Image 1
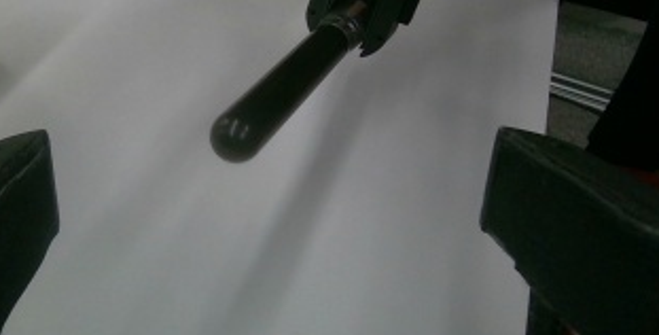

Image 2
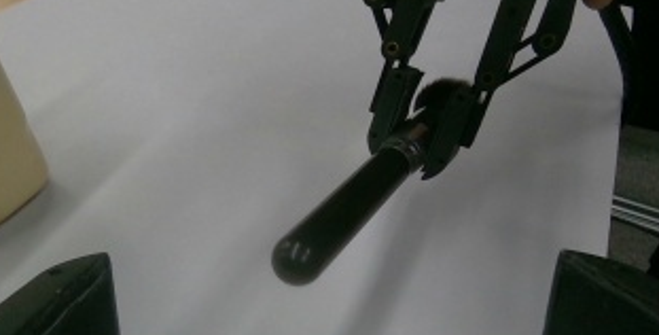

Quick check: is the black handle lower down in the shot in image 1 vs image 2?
No.
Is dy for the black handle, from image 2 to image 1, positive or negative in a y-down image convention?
Negative.
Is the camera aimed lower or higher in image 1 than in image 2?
Lower.
